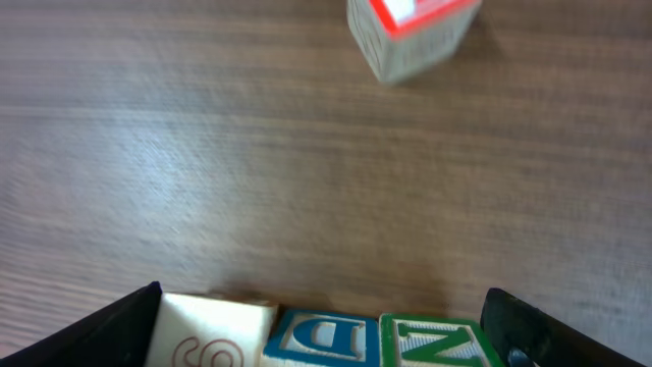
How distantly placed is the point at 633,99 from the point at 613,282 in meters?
0.06

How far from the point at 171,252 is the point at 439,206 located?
0.10 metres

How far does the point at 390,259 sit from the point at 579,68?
0.10 meters

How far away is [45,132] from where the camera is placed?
136mm

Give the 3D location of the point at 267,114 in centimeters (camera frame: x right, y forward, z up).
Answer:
(-2.1, 12.8, 2.6)

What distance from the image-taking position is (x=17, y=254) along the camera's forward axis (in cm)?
12.9

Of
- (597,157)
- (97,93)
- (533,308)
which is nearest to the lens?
(533,308)

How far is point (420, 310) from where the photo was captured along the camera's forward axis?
0.11 meters

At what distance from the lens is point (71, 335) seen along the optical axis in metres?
0.06

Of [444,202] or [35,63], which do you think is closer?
[444,202]

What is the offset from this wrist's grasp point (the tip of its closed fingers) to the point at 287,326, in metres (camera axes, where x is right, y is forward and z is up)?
(-0.010, 0.002, -0.008)

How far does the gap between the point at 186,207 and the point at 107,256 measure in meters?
0.04

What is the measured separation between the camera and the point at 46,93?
13.9cm

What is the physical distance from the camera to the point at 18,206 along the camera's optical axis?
5.20 inches

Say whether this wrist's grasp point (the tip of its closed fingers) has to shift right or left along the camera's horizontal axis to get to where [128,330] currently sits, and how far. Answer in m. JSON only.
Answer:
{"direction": "left", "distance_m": 0.047}

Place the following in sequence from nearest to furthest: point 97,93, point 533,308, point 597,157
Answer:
point 533,308 < point 597,157 < point 97,93

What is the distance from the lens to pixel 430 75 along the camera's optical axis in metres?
0.12

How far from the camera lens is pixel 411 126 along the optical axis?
122 millimetres

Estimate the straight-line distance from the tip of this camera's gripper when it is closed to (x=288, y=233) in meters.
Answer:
0.03

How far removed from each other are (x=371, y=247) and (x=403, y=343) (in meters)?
0.04

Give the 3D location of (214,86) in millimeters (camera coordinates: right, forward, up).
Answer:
(-43, 132, 39)

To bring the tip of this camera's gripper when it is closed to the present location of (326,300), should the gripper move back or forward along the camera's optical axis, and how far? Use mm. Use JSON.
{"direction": "forward", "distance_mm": 20}

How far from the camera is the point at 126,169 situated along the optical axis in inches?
5.12

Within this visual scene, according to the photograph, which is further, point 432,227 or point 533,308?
point 432,227

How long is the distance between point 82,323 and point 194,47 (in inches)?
4.27

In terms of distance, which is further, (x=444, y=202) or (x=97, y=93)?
(x=97, y=93)

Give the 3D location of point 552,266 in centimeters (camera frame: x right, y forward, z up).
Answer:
(7.7, 11.0, -2.8)
